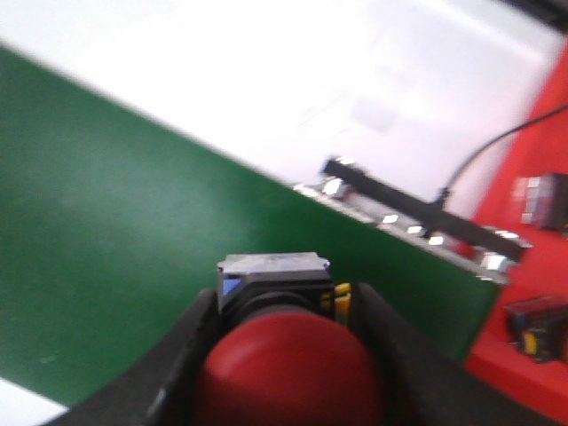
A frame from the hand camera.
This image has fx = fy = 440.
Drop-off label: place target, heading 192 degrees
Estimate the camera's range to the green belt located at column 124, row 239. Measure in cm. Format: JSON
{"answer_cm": 22.3}
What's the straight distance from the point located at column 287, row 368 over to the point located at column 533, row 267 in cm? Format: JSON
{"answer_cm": 27.6}
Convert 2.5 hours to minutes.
150 minutes.
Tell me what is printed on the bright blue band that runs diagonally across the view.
The band is dark green, with no visible print.
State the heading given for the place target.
The place target's heading is 192 degrees.
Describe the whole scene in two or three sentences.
A blurry, rounded red shape with dark parts on either side fills the bottom of the view, in front of a wide dark green band running diagonally. A white surface lies above the band, and a red area with some metallic and dark parts is on the right. A black bar with a thin cable sits along the edge of the band.
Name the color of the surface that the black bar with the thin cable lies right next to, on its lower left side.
Green.
